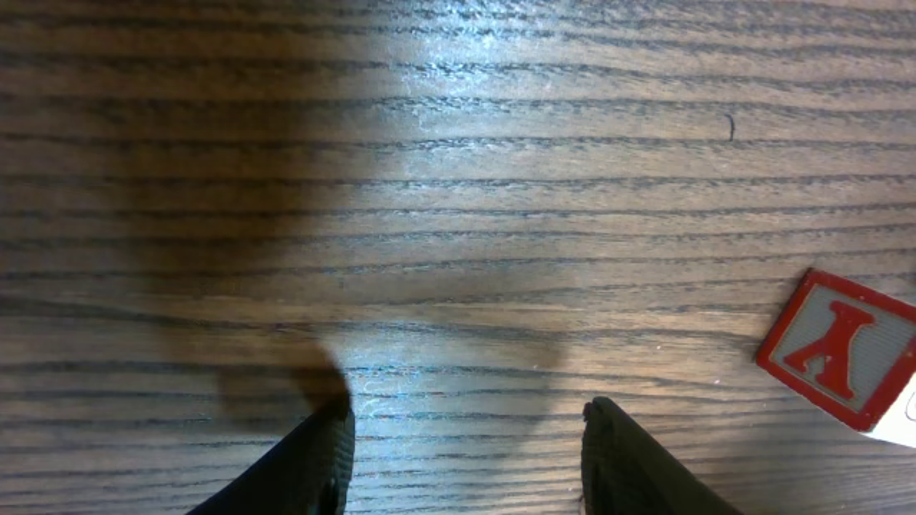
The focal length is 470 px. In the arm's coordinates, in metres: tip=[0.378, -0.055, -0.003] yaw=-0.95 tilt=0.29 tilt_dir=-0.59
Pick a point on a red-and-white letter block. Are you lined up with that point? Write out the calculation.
Red-and-white letter block: pixel (837, 351)
Going straight down, the gripper lands at: (446, 400)
Gap right in the picture: about 0.089 m
Gap up in the picture: about 0.008 m
Picture right, in the arm's axes = (cos(yaw), sin(yaw)) = (cos(-0.95), sin(-0.95)) = (0.582, -0.813)
Picture up, in the arm's axes = (-sin(yaw), cos(yaw)) = (0.813, 0.582)
Move = gap right * picture right + gap up * picture up = 0.089 * (0.582, -0.813) + 0.008 * (0.813, 0.582) = (0.058, -0.068) m
Goal = tip + move = (0.378, -0.055) + (0.058, -0.068) = (0.436, -0.123) m
Length of the move = sqrt(0.058^2 + (-0.068)^2) = 0.089 m
Lined up (within 0.02 m)? 0.089 >= 0.02, so no
